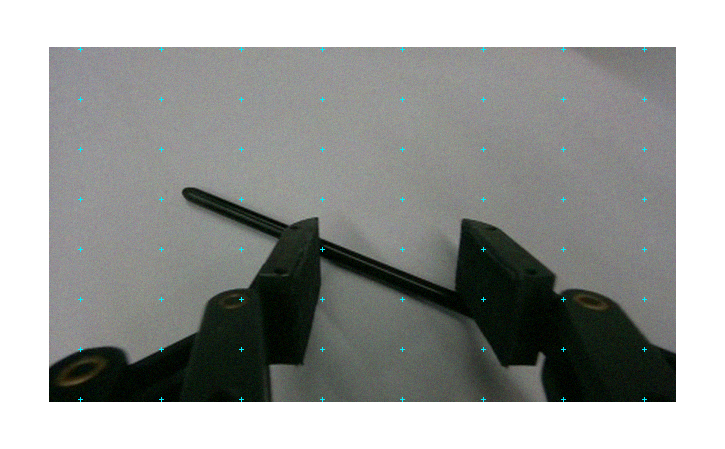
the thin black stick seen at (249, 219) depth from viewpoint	114 mm
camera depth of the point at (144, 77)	144 mm
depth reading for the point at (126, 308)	103 mm
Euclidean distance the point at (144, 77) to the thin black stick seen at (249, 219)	92 mm
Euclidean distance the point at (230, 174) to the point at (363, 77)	73 mm
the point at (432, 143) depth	130 mm
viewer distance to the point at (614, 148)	129 mm
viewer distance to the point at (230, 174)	123 mm
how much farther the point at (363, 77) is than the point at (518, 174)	21 mm
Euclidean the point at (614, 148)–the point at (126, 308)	189 mm
